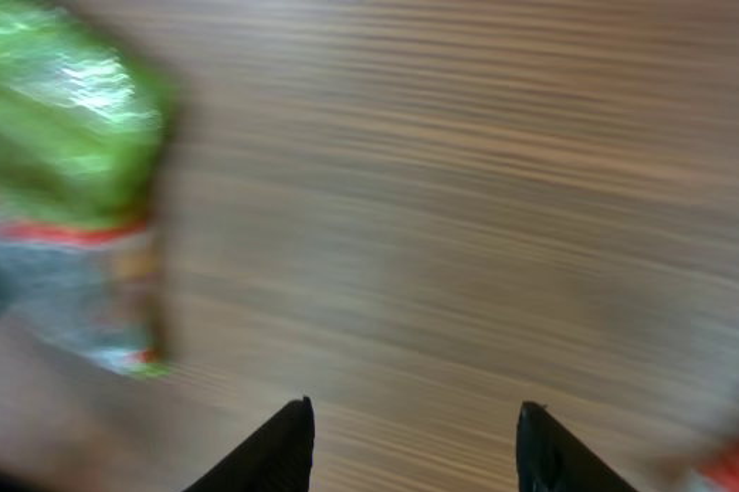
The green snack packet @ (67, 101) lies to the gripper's left.
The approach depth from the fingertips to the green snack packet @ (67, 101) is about 9.5 cm.
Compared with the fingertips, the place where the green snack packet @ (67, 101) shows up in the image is higher.
